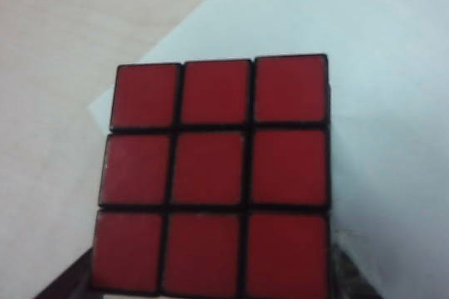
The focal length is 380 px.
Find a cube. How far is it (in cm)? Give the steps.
Position in the image: (288, 250)
Edge pixels: (246, 256), (329, 258)
Size in the image = sqrt((329 - 246)^2 + (258 - 256)^2) = 83 px
True size ≈ 1.8 cm
Depth = focal length * true size / size in the image = 380 * 1.8 / 83 = 8.2 cm
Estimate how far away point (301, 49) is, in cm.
16.1
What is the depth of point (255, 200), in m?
0.086
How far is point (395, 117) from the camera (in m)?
0.140
